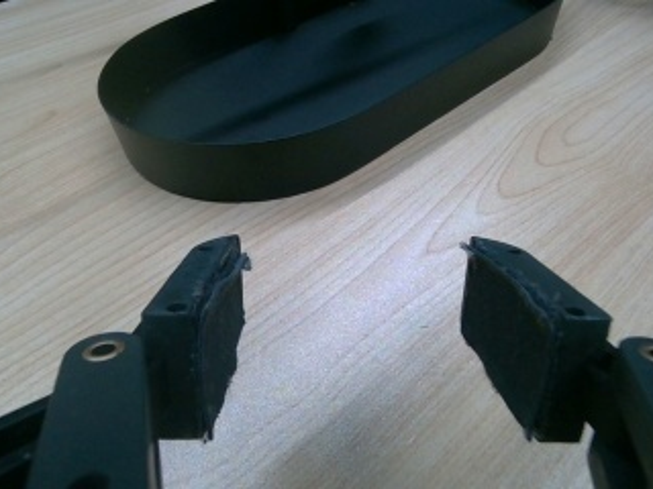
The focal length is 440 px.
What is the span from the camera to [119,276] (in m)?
0.17

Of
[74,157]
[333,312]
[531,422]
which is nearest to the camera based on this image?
[531,422]

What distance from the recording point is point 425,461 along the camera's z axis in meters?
0.12

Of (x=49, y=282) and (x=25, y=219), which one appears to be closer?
(x=49, y=282)

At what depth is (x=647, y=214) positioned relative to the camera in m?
0.18

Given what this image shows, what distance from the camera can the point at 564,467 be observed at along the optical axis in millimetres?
118

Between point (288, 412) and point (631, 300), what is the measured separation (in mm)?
120

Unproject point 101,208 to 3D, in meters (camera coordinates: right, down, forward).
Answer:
(-0.102, -0.016, 0.196)

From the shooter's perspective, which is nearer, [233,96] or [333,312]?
[333,312]

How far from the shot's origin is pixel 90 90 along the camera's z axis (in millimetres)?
271

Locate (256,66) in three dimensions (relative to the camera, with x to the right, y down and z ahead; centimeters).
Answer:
(-4.4, -11.0, 27.2)

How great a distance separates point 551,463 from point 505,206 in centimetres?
9.9

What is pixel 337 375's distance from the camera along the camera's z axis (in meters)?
0.14

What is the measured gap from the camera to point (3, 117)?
0.26m

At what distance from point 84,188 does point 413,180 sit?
0.503 feet

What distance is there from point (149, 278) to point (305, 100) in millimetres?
132

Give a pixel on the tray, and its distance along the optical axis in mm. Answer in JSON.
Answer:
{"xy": [217, 170], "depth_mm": 180}

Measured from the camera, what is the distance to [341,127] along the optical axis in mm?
182
